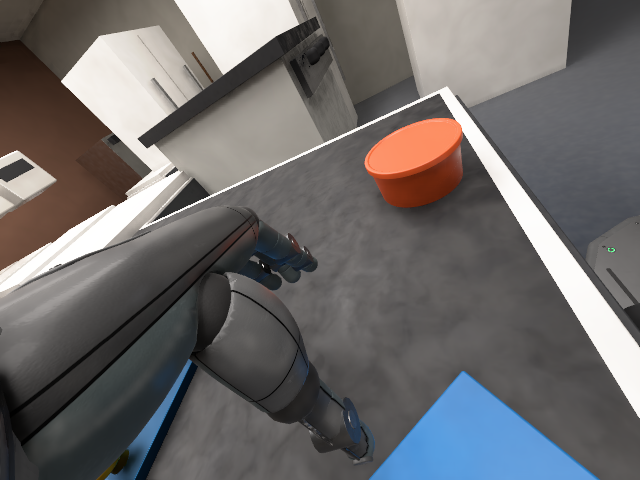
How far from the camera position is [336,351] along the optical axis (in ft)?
0.883

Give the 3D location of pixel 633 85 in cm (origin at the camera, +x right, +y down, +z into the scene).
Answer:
(199.4, -98.3, 159.9)

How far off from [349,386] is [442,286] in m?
0.137

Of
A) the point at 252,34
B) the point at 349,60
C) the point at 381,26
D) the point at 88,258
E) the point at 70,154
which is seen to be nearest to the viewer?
the point at 88,258

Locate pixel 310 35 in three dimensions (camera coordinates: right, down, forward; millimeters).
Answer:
(-54, -1170, 1438)

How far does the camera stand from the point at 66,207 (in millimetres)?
4352

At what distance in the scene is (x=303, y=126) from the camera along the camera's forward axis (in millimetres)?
1154

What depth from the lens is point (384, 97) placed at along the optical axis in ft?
12.441

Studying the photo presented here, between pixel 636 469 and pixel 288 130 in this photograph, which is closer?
pixel 636 469

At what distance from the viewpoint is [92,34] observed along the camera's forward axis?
4123mm

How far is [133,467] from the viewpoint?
274mm

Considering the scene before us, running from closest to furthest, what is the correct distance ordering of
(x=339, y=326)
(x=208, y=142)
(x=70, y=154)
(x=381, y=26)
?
(x=339, y=326), (x=208, y=142), (x=381, y=26), (x=70, y=154)

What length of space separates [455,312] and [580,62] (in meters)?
3.070

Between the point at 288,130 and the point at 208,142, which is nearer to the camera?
the point at 288,130

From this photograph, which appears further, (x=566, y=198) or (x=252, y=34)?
(x=252, y=34)

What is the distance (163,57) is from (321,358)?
4011 millimetres

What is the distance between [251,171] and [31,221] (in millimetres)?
4877

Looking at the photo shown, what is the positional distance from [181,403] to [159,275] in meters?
0.350

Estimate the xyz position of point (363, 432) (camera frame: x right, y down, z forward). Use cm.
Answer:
(2.4, 10.4, 13.6)

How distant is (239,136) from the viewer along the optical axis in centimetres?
123.5

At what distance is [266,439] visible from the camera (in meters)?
0.241

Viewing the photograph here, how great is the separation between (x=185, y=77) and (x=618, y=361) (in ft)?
13.778

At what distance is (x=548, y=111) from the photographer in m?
1.815
